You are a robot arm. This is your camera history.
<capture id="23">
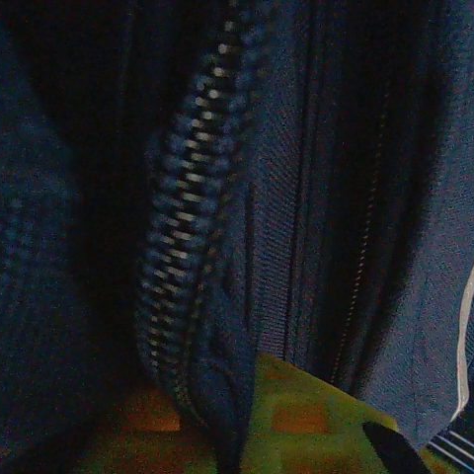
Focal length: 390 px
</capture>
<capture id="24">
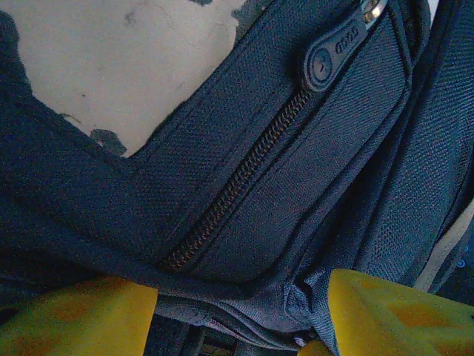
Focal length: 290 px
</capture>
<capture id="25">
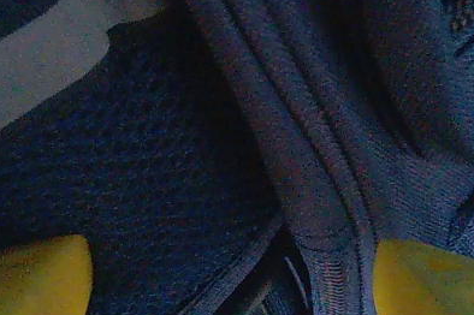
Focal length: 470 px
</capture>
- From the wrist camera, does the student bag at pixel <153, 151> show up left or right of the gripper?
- left
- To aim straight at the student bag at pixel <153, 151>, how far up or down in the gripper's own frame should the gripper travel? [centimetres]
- 2.3 cm up
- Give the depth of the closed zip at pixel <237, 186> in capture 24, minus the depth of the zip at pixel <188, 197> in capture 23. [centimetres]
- 3.4 cm
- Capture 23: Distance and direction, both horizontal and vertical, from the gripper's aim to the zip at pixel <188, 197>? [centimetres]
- 0.6 cm left and 5.3 cm up
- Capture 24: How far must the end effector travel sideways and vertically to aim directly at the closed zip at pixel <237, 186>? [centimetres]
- 0.1 cm left and 3.0 cm up
